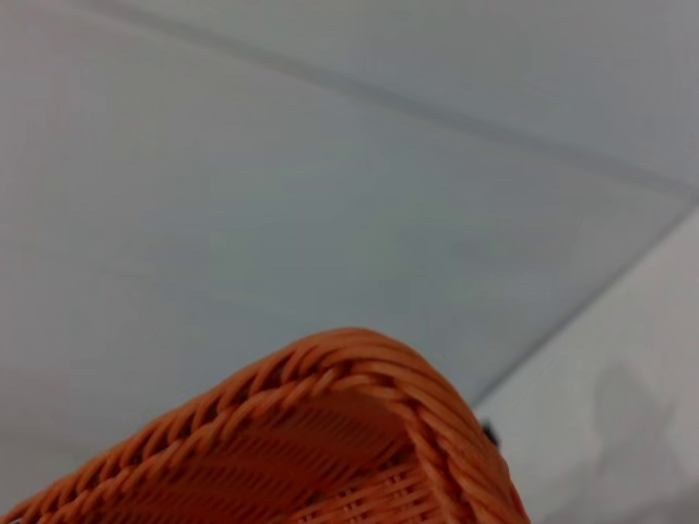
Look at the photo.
- Give me the depth of point <656, 271>. Reply in plain English.
- 22.0 inches from the camera.
- Could you estimate how far point <391, 183> is from the camera? Reply in plain English.
- That's 20.9 inches.
- What is the Euclidean distance between point <83, 203> and point <63, 389>? Reply in plain English.
- It comes to 15.1 inches.
- how far apart point <564, 294> and point <391, 183>
Reply in plain English.
- It's about 8.2 inches.
- distance from camera to point <152, 207>? Reply in plain English.
- That's 22.9 inches.
